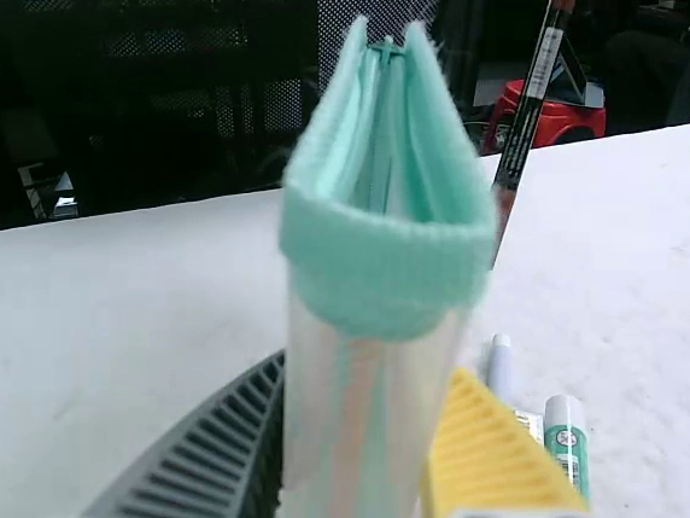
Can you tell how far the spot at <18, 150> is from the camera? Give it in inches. 61.2
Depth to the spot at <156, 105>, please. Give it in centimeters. 57.0
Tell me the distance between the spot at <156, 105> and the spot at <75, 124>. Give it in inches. 3.7
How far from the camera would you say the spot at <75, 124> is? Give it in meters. 0.582
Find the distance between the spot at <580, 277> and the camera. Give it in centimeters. 41.2
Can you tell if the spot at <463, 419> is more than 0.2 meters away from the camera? no
